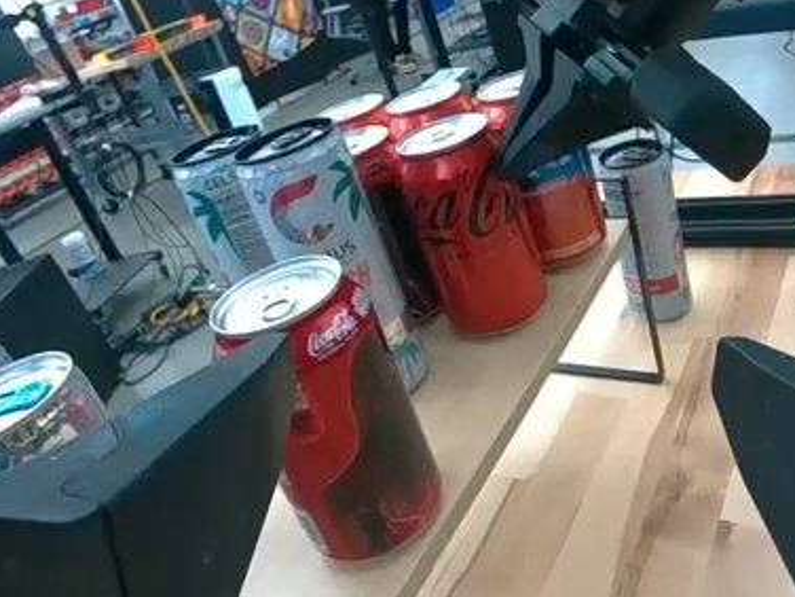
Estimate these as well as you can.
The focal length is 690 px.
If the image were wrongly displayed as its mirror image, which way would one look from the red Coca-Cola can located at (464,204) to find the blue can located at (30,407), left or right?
Right
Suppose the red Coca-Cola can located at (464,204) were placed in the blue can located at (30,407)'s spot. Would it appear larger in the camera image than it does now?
Yes
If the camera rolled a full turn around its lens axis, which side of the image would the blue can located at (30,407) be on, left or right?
Left
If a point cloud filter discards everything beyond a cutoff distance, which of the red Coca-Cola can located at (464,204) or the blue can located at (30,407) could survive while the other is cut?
The blue can
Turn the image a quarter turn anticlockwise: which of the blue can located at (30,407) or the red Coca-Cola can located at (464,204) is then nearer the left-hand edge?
The red Coca-Cola can
